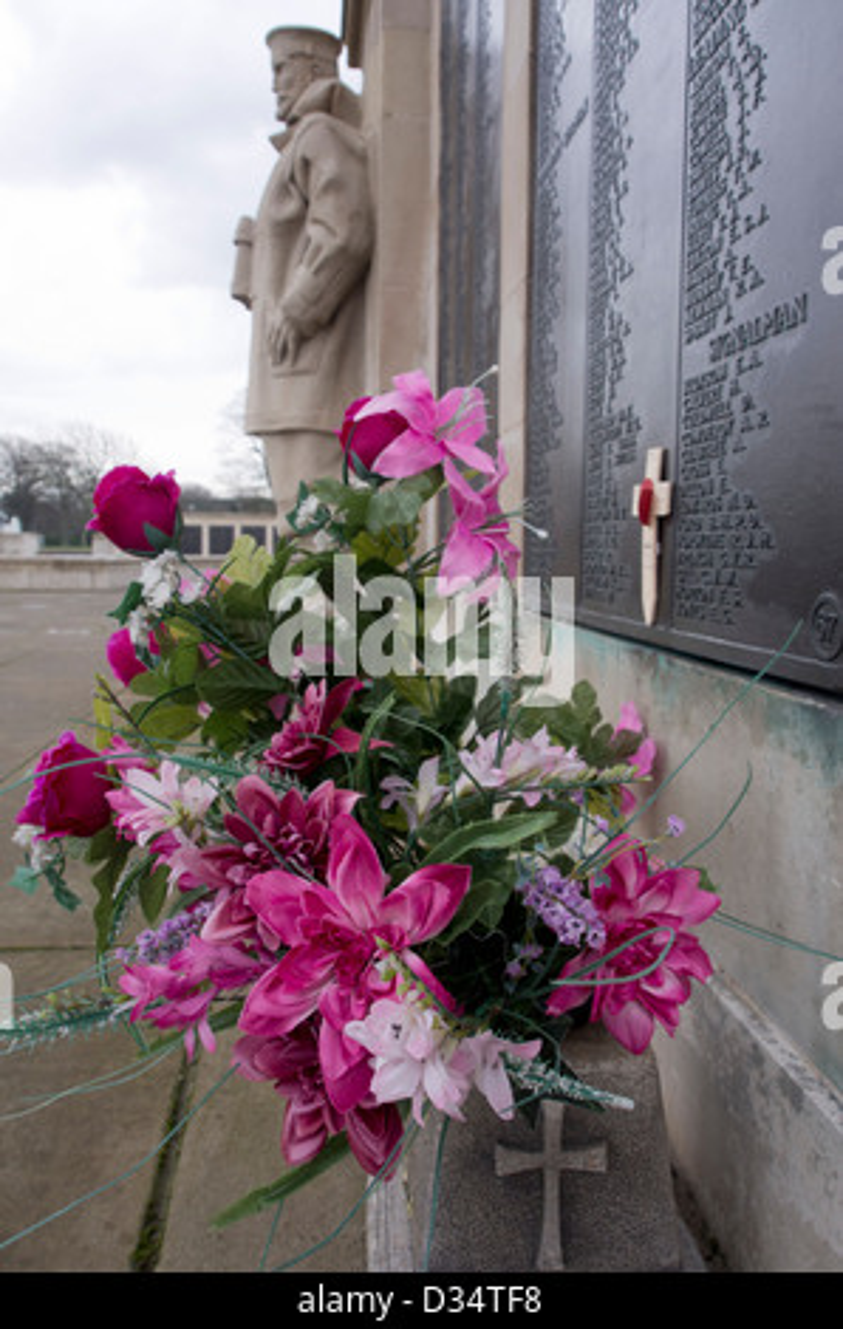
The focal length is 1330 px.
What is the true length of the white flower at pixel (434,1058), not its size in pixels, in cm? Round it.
8 centimetres end to end.

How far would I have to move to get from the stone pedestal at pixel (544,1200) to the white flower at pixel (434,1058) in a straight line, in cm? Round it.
About 27 centimetres apart.

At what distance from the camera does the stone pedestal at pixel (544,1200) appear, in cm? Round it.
About 87 centimetres.

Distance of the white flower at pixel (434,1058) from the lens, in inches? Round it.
Looks like 26 inches.

